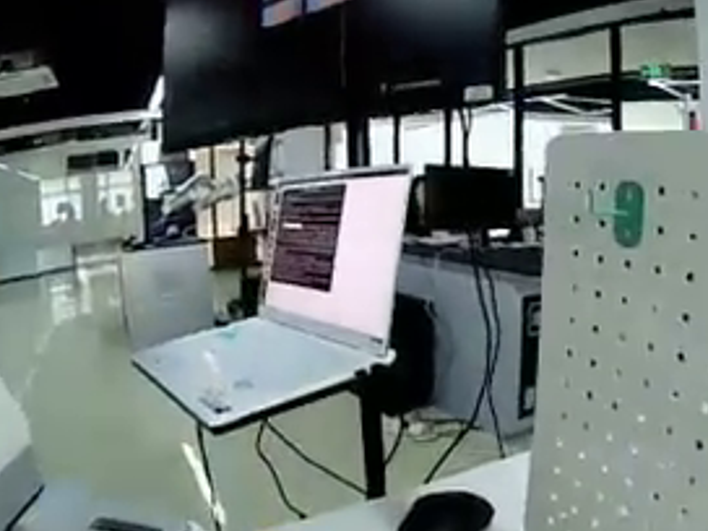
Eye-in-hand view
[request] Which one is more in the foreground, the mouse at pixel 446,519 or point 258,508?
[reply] the mouse at pixel 446,519
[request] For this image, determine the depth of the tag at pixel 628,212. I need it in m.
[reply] roughly 0.33 metres
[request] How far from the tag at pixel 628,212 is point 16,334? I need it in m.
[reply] roughly 5.55 metres
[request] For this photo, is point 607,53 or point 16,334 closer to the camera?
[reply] point 607,53
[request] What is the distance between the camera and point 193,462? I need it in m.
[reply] roughly 2.30 metres
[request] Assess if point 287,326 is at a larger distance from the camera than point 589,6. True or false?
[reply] false
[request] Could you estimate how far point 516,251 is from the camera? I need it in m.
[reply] roughly 2.73 metres
